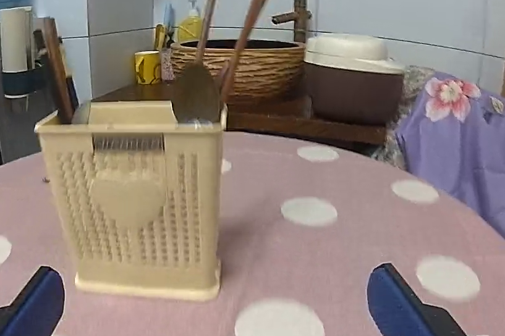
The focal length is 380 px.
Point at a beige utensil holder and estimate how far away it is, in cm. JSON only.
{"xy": [133, 178], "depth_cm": 27.1}
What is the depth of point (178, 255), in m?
0.300
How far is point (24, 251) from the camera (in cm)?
37.3
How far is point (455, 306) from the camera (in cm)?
27.9
